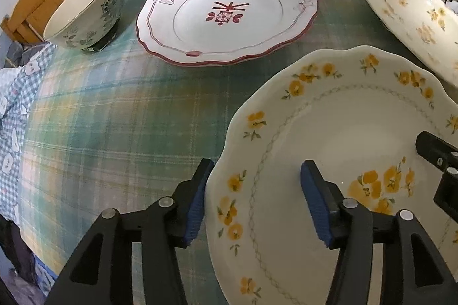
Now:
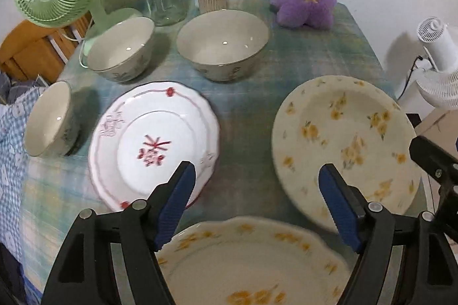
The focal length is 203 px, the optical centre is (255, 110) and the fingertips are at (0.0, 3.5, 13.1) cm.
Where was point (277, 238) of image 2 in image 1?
[401, 80]
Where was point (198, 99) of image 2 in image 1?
out of view
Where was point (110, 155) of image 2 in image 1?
[167, 19]
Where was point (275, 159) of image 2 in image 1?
[374, 8]
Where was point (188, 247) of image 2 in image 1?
[301, 94]
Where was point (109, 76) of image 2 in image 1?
out of view
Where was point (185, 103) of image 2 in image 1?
out of view
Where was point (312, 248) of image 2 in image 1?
[434, 96]
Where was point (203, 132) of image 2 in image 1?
out of view
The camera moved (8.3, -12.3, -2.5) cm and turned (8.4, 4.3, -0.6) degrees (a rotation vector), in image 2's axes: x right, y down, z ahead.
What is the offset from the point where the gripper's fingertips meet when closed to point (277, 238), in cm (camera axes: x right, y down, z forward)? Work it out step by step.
Same point in image 1: (401, 80)
Lens distortion: too large to triangulate
Estimated depth ~ 16.2 cm
Right of the camera ~ 2.1 cm
Down from the camera ~ 11.9 cm
From the fingertips = (right, down, depth) - fingertips = (2.1, 11.9, 16.2) - (0.0, 3.5, 13.1) = (2.1, 8.4, 3.1) cm
Between the fingers? no
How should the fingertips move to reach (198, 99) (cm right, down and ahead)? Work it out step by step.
Same point in image 1: out of view, so can't triangulate
Estimated depth ~ 23.5 cm
Right of the camera ~ -6.9 cm
Down from the camera ~ -1.4 cm
From the fingertips = (right, down, depth) - fingertips = (-6.9, -1.4, 23.5) - (0.0, 3.5, 13.1) = (-6.9, -4.9, 10.4) cm
Between the fingers? no
